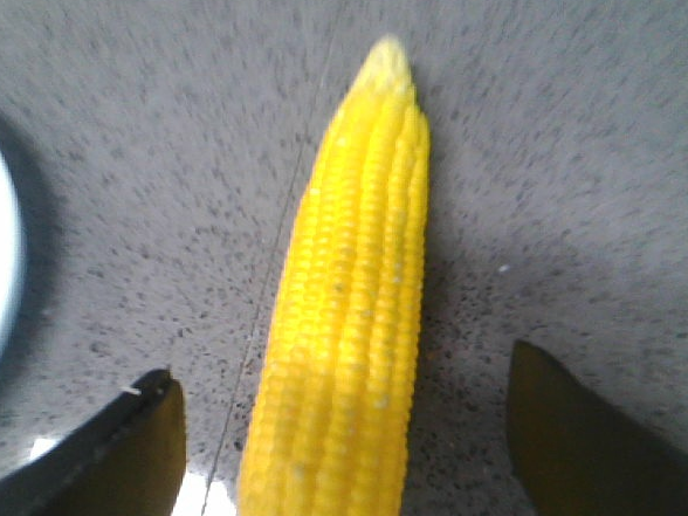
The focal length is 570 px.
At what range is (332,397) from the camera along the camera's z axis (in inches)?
6.48

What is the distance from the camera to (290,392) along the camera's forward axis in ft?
0.552

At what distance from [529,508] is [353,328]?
0.094 m

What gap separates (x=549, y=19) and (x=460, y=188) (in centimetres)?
9.1

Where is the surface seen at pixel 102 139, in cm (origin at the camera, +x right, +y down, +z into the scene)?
(-10.3, -5.0, 24.5)

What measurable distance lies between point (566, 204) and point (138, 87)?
0.187 meters

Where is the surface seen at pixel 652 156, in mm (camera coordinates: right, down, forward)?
(125, -41, 236)

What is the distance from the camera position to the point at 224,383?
215 millimetres

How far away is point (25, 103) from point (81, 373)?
12.2 cm

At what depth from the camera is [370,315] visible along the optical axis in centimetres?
17.3

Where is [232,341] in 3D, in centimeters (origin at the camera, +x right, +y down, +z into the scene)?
(-4.2, 3.2, 21.9)

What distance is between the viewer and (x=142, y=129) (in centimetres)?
24.6

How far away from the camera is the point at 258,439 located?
0.171 metres

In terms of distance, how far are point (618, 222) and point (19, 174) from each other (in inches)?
9.62

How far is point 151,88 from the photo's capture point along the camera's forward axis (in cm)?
25.1

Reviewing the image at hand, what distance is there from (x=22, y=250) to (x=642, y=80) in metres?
0.262

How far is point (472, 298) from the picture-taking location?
0.727ft

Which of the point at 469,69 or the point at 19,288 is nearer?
the point at 19,288

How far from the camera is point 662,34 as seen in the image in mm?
252

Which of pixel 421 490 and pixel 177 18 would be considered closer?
pixel 421 490

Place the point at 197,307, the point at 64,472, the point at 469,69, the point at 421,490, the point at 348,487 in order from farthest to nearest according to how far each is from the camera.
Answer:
the point at 469,69
the point at 197,307
the point at 421,490
the point at 348,487
the point at 64,472

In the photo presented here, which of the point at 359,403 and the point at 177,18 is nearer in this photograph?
the point at 359,403

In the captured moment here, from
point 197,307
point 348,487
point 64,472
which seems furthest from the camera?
point 197,307
